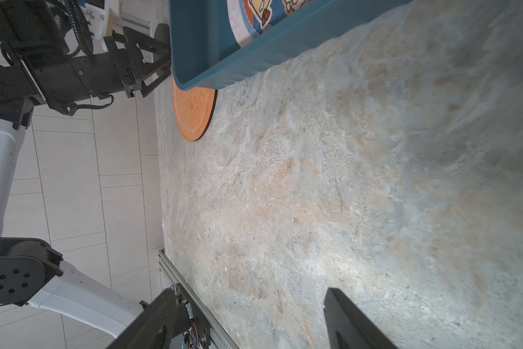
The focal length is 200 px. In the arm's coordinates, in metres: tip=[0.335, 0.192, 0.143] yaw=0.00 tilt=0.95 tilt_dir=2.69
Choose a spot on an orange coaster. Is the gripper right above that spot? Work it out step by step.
Orange coaster: pixel (193, 102)
Spot straight below the gripper: (364, 236)
Offset right in the picture ≈ -0.333 m
Offset up in the picture ≈ 0.176 m
Picture right, in the arm's axes = (cos(yaw), sin(yaw)) = (cos(0.00), sin(0.00)) = (1.000, 0.000)
Picture up, in the arm's axes = (-sin(yaw), cos(yaw)) = (0.000, 1.000)
Move = offset right × picture right + offset up × picture up = -0.333 × (1.000, 0.000) + 0.176 × (0.000, 1.000) = (-0.333, 0.176) m
Target = tip + move = (0.335, 0.192) + (-0.333, 0.176) = (0.002, 0.368) m
Distance to move = √((-0.333)² + 0.176²) = 0.377 m
Lined up (within 0.02 m)? 0.377 ≥ 0.02, so no
